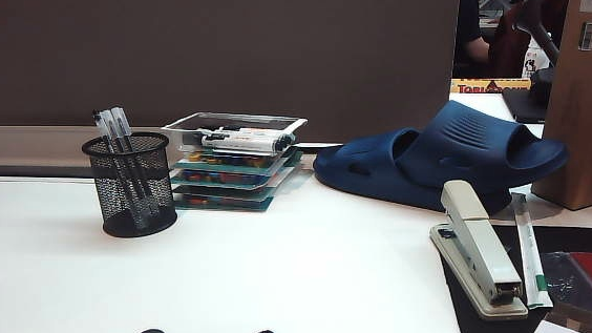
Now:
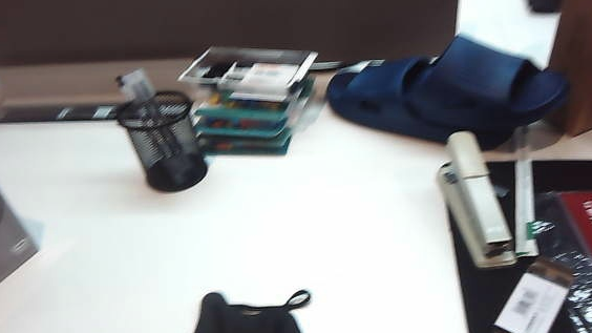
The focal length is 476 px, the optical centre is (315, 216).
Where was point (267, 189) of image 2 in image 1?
[239, 239]
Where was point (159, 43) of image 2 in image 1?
[148, 113]
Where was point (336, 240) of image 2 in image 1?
[313, 286]
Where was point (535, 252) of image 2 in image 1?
[550, 304]
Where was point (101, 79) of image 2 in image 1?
[83, 143]
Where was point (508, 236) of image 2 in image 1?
[519, 279]
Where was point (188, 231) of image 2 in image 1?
[139, 272]
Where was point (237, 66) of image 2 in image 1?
[224, 129]
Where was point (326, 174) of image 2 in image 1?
[307, 229]
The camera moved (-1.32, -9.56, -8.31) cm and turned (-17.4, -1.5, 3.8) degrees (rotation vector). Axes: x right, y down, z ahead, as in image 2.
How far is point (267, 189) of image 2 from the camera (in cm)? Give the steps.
Match in image 1: (239, 239)
Lens distortion: small
Corrected for the turn = (239, 239) rotated by (17.4, 1.5, -3.8) degrees = (247, 97)
Disparity in y = 97 - 189 = -92 px
Pixels from centre = 97 - 216 = -119 px
Depth = (focal length · move down - pixels from centre · move ahead) / disparity = (476 · (-9.56) - (-119) · (-8.31)) / (-92) = (-4550.56 - 988.89) / (-92) = -5539.45 / (-92) = 60.2 cm
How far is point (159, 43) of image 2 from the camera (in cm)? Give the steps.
Match in image 1: (148, 113)
Lens distortion: small
Corrected for the turn = (148, 113) rotated by (17.4, 1.5, -3.8) degrees = (131, -39)
Disparity in y = -39 - 43 = -82 px
Pixels from centre = -39 - 216 = -255 px
Depth = (focal length · move down - pixels from centre · move ahead) / disparity = (476 · (-9.56) - (-255) · (-8.31)) / (-82) = (-4550.56 - 2119.05) / (-82) = -6669.61 / (-82) = 81.3 cm
